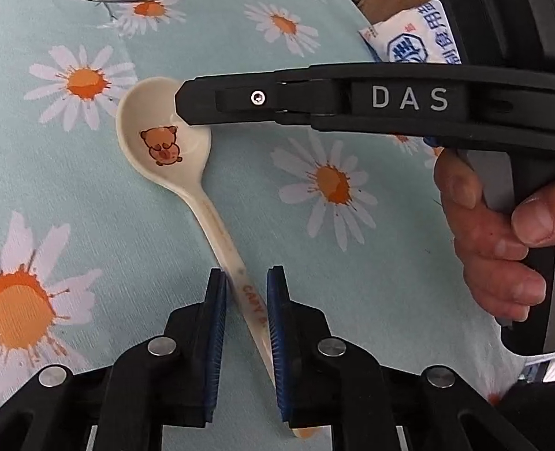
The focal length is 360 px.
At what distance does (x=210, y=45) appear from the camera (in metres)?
0.18

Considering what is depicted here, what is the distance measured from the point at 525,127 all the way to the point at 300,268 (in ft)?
0.35

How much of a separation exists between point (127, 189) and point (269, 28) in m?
0.16

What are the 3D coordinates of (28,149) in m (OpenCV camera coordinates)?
(-0.098, -0.028, 0.114)

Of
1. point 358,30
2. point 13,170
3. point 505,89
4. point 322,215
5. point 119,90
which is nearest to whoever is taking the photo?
point 505,89

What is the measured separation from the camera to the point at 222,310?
0.10m

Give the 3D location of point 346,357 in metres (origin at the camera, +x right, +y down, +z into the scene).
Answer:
(0.016, 0.031, 0.078)

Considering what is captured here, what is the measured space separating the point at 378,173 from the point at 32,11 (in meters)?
0.23

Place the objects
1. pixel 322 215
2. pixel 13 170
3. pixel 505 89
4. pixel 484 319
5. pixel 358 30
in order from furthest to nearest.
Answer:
pixel 358 30 → pixel 484 319 → pixel 322 215 → pixel 13 170 → pixel 505 89

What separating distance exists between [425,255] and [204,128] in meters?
0.14

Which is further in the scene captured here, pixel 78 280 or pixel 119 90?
pixel 119 90

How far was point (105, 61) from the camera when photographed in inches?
5.77

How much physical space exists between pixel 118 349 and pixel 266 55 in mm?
184

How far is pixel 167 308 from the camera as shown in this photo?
0.12m

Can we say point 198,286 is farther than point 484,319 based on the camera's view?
No

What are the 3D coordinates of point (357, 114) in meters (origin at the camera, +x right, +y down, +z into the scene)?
(0.022, -0.030, 0.093)

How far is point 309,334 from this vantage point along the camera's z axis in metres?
0.09

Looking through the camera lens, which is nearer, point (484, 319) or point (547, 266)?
point (547, 266)

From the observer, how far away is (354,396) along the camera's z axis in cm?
6.5

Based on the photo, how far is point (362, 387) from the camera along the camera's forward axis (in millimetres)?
67

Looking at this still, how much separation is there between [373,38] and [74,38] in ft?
0.78

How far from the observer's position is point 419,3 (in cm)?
25.5

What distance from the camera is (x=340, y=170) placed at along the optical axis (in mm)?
193
